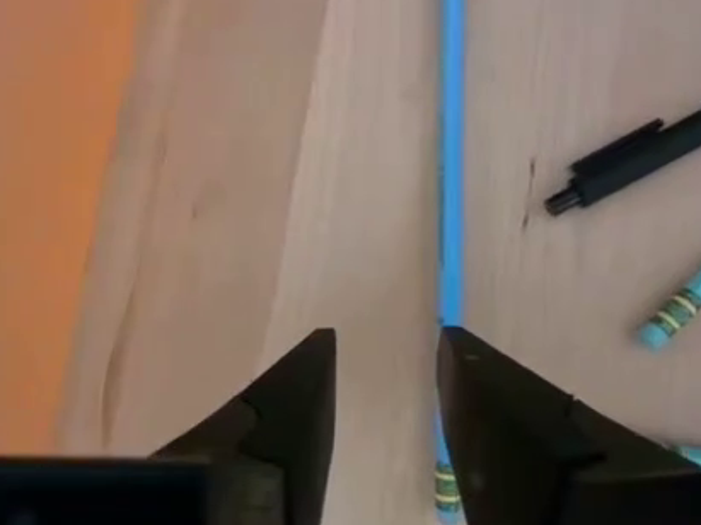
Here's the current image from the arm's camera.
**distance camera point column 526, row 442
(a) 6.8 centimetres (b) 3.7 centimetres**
a

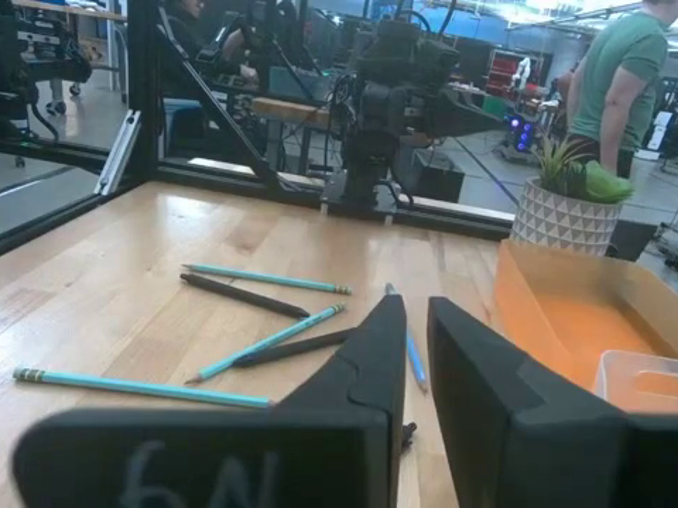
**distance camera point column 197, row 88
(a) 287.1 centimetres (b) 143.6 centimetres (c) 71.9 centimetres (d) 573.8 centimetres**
c

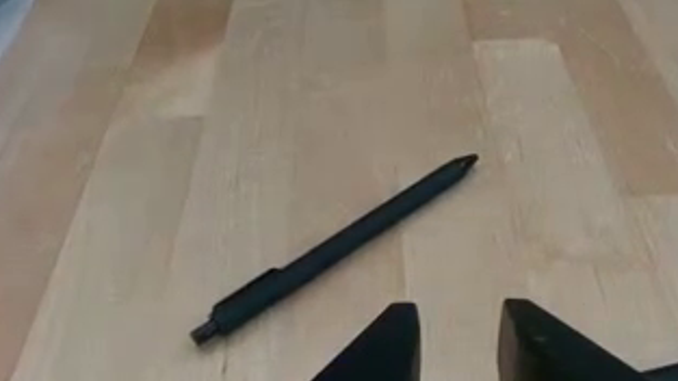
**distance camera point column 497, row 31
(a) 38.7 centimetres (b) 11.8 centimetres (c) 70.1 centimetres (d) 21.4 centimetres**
a

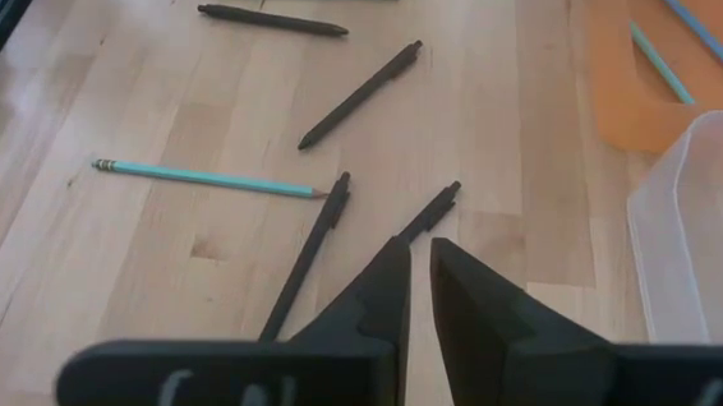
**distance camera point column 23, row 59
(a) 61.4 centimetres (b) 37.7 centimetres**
b

